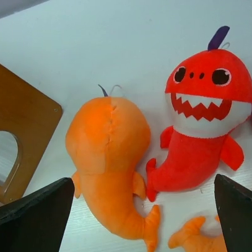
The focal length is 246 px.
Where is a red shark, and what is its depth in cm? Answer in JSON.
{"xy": [203, 124], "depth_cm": 29.5}
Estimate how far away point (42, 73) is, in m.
0.474
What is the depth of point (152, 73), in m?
0.421
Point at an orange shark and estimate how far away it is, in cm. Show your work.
Location: (110, 161)
Opposite edges: (103, 96), (120, 236)
Span in the image = √((120 − 103)² + (236 − 96)²) = 141 px
Physical span ≈ 19.6 cm
Depth = focal length × physical span ÷ span in the image = 246 × 19.6 ÷ 141 = 34.2 cm
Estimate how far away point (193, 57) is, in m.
0.311
